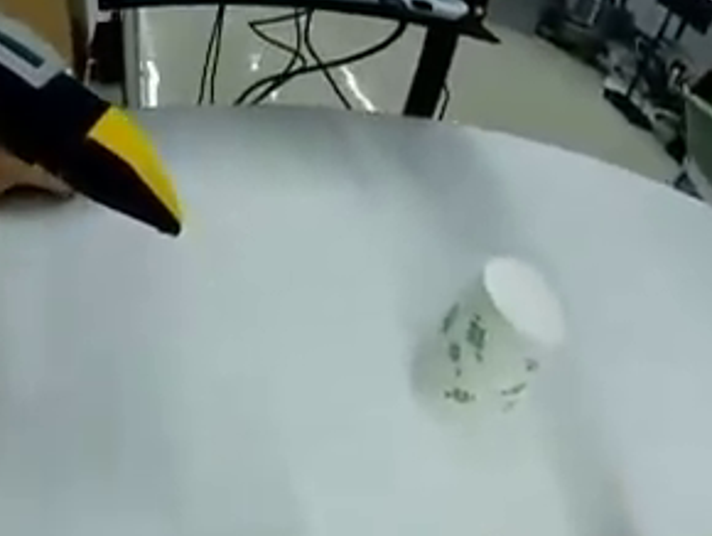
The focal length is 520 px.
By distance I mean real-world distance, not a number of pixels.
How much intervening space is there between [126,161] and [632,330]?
1.411ft

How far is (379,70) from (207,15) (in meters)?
0.979

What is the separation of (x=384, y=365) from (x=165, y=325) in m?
0.130

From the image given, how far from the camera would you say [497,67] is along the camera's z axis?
10.044 feet

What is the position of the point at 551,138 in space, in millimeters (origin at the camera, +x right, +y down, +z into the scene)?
(1031, -708, 2502)

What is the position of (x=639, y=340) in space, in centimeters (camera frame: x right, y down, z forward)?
(26.3, 4.3, 42.0)

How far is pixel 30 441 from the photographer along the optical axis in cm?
20.7

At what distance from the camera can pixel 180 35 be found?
2282mm

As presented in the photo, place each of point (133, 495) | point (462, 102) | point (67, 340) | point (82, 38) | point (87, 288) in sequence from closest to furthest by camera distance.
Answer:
point (133, 495) < point (67, 340) < point (87, 288) < point (82, 38) < point (462, 102)

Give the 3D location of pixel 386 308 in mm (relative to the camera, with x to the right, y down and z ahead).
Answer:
(20, 26, 337)

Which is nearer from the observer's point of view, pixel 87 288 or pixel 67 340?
pixel 67 340

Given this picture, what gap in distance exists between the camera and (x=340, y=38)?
2.598 meters

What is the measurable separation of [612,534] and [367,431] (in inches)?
7.26

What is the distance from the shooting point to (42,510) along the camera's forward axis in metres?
0.186

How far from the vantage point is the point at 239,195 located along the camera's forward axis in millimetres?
377

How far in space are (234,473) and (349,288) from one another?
149 millimetres

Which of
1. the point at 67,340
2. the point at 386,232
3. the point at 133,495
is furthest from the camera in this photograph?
the point at 386,232

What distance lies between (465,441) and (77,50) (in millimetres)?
1849

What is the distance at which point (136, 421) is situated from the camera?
232 millimetres

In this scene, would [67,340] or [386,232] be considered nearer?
[67,340]

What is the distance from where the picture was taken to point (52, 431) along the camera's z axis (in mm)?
215

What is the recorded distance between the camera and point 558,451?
30.5 centimetres

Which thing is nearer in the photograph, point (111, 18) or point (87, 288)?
point (87, 288)
